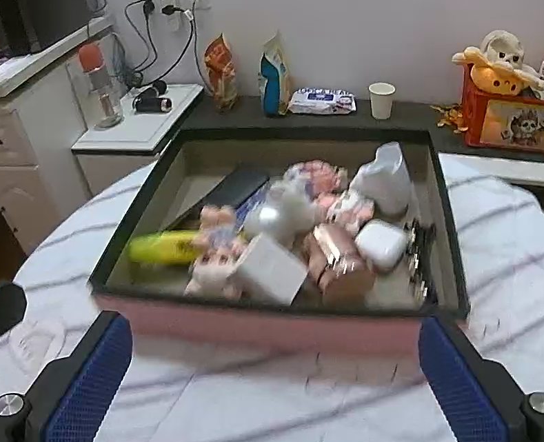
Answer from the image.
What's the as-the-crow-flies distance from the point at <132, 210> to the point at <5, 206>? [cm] I'd say 111.5 cm.
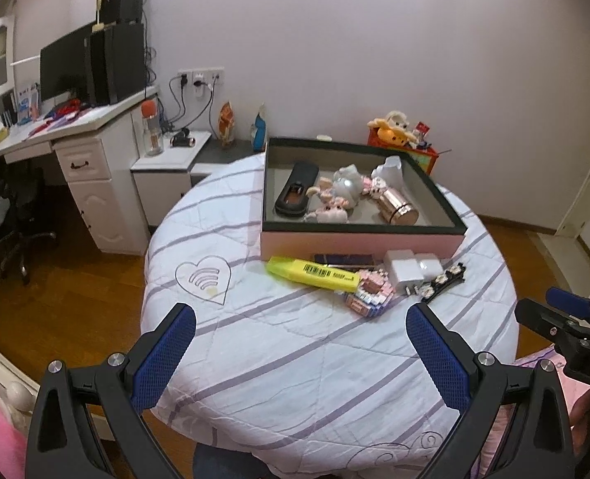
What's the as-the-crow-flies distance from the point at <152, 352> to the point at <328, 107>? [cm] I'd say 132.8 cm.
